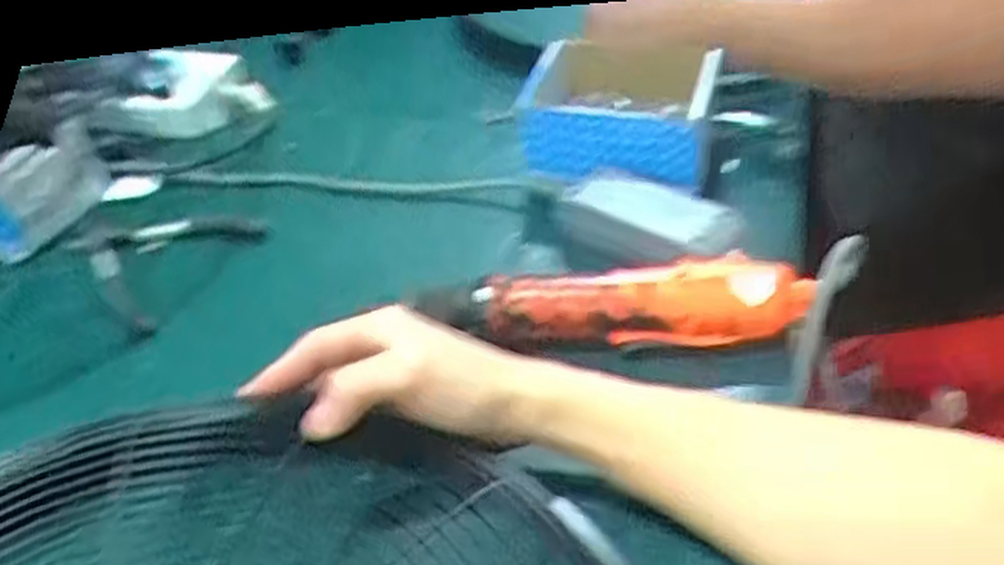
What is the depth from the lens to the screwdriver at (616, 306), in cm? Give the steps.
Edge pixels: (431, 317), (816, 280)
True size parallel to the image plane ~ 23.4 cm
Size in the image = sqrt((816 - 431)**2 + (317 - 280)**2) = 387 px
Focal length ~ 880 px
Depth = focal length * true size / size in the image = 880 * 23.4 / 387 = 53.2 cm
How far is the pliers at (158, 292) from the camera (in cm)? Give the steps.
Edge pixels: (130, 337), (263, 224)
True size parallel to the image plane ~ 13.0 cm
Size in the image = sqrt((263 - 130)**2 + (337 - 224)**2) = 175 px
Depth = focal length * true size / size in the image = 880 * 13.0 / 175 = 65.4 cm
